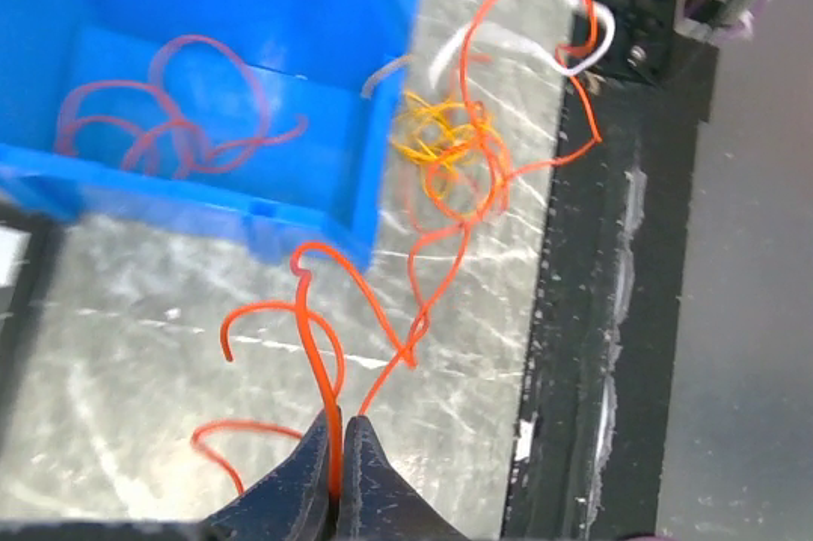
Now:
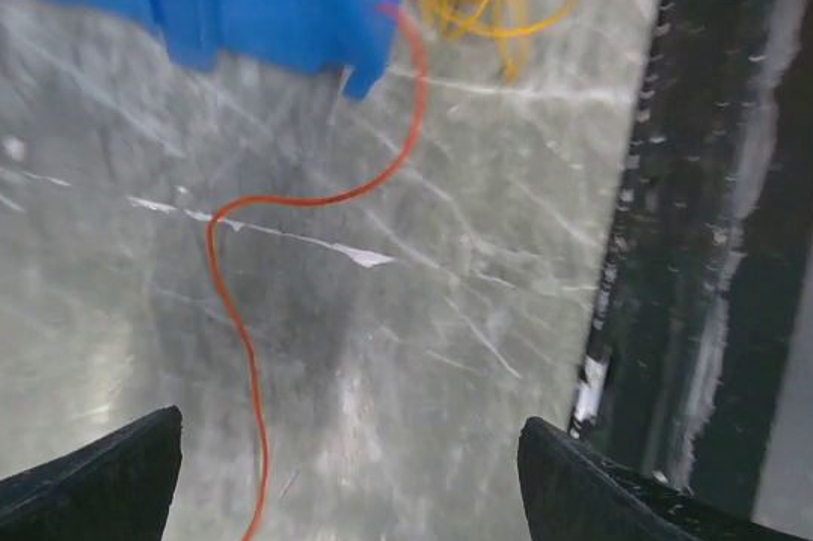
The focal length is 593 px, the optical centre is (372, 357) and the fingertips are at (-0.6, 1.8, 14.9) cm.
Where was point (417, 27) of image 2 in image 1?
[395, 226]
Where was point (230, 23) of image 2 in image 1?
[289, 237]
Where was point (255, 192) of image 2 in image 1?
[304, 328]
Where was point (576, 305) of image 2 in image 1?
[510, 385]
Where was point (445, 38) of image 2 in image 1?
[413, 231]
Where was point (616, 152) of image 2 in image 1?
[529, 288]
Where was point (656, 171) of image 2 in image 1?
[557, 297]
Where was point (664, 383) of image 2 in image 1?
[577, 434]
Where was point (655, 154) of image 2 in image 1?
[555, 287]
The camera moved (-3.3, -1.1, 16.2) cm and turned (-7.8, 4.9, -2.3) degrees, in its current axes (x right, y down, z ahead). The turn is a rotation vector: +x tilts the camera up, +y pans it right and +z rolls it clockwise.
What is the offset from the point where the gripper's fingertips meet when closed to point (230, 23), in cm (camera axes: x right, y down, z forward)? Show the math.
Same point in image 1: (289, 237)
Lens distortion: small
Without the rotation = (289, 237) rotated by (7.8, -4.9, 2.3) degrees = (239, 143)
Disparity in y = 143 - 23 = 120 px
Pixels from centre = 143 - 357 = -214 px
Depth = (focal length · move down - pixels from centre · move ahead) / disparity = (593 · (-1.1) - (-214) · 16.2) / 120 = (-652.3 - (-3466.8)) / 120 = 2814.5 / 120 = 23.5 cm
Right of the camera ≈ -5.7 cm
Down from the camera ≈ -13.4 cm
From the fingertips = (right, down, depth) - fingertips = (-5.7, -13.4, 23.5) - (-0.6, 1.8, 14.9) = (-5.1, -15.2, 8.6) cm
Is that point where the fingertips would close? no
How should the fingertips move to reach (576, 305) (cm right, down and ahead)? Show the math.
Same point in image 1: (510, 385)
Lens distortion: small
Without the rotation = (510, 385) rotated by (7.8, -4.9, 2.3) degrees = (458, 309)
Disparity in x = 458 - 576 = -118 px
Pixels from centre = 458 - 372 = 86 px
Depth = (focal length · move right - pixels from centre · move ahead) / disparity = (593 · (-3.3) - 86 · 16.2) / (-118) = (-1956.9 - 1393.2) / (-118) = -3350.1 / (-118) = 28.4 cm
Right of the camera = (x - centre x) · depth / focal length = (576 - 372) · 28.4 / 593 = 9.8 cm
Down from the camera = (y - centre y) · depth / focal length = (305 - 357) · 28.4 / 593 = -2.5 cm
From the fingertips = (right, down, depth) - fingertips = (9.8, -2.5, 28.4) - (-0.6, 1.8, 14.9) = (10.4, -4.3, 13.5) cm
Is that point where the fingertips would close? no
